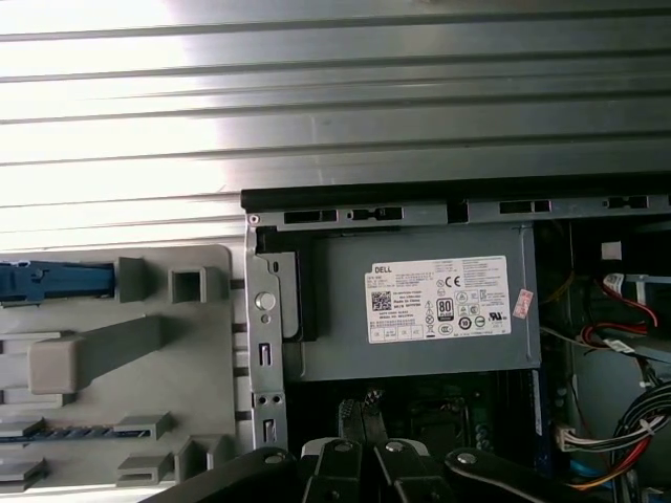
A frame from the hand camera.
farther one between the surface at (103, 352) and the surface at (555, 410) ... surface at (555, 410)
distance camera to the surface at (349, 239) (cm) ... 22.1
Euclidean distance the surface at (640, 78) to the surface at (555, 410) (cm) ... 32.0
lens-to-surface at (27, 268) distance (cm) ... 24.0
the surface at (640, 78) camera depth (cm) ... 39.0
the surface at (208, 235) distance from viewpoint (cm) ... 37.8
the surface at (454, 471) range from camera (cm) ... 10.2
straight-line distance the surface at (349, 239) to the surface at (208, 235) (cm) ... 20.0
